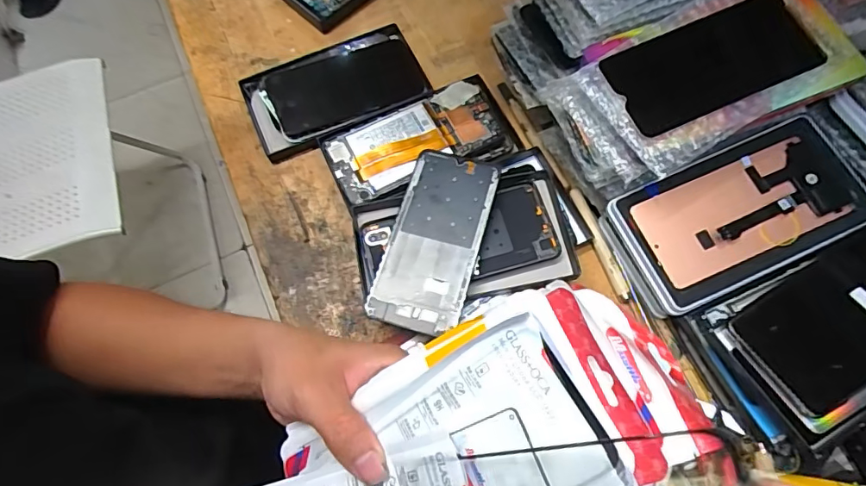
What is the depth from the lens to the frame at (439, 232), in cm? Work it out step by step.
Opposite edges: (459, 156), (404, 328)
Physical size parallel to the image plane ≈ 15.0 cm
Size in pixels = √((459 − 404)² + (328 − 156)²) = 181 px
Focal length ≈ 490 px
Depth = focal length × physical size / size in pixels = 490 × 15.0 / 181 = 40.6 cm
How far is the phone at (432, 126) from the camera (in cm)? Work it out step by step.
Opposite edges: (332, 176), (499, 109)
Physical size parallel to the image plane ≈ 17.0 cm
Size in pixels = √((499 − 332)² + (176 − 109)²) = 180 px
Depth = focal length × physical size / size in pixels = 490 × 17.0 / 180 = 46.3 cm
